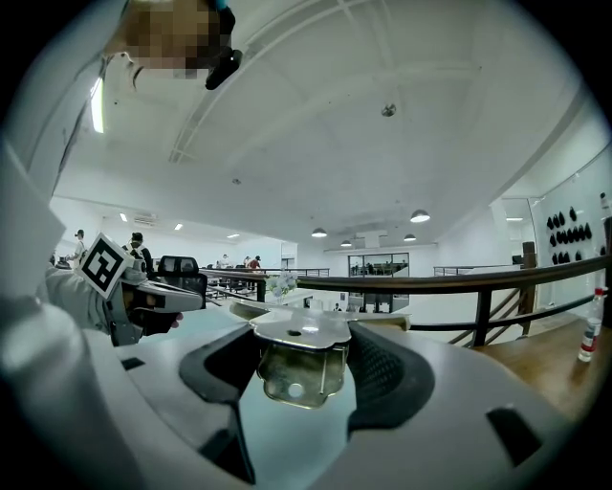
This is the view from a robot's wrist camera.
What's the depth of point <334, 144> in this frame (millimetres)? 2382
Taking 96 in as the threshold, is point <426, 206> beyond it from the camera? Yes.
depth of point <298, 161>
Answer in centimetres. 277.5
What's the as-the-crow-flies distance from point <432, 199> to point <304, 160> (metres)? 3.927
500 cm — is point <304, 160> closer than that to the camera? Yes.
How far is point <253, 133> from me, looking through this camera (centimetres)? 207.7
